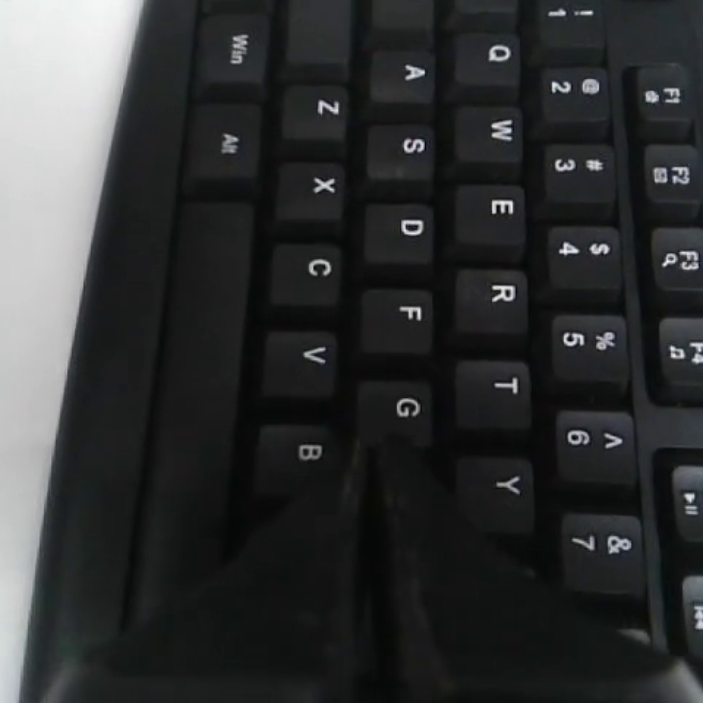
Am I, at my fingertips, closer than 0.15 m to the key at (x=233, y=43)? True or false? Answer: True.
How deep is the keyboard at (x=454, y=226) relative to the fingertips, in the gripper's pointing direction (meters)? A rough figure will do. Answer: The approach-axis offset between the TCP and the keyboard at (x=454, y=226) is 0.05 m.
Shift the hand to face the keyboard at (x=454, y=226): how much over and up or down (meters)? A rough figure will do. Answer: The gripper is lined up with the keyboard at (x=454, y=226) once it moves 0.02 m to the right and 0.04 m up.
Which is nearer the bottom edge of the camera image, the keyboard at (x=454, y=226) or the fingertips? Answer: The fingertips are nearer the bottom of the camera image than the keyboard at (x=454, y=226).
